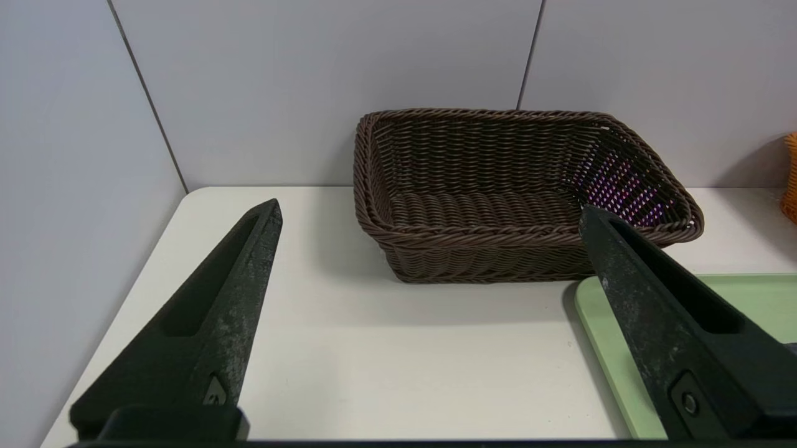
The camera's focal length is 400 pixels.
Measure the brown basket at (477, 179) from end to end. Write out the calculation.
Physical size ≈ 29.5 cm
Edge pixels: (355, 195), (689, 195)
Apparent size = 689 − 355 = 334 px
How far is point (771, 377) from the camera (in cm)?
6.6
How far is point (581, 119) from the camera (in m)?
0.446
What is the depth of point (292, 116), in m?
0.448
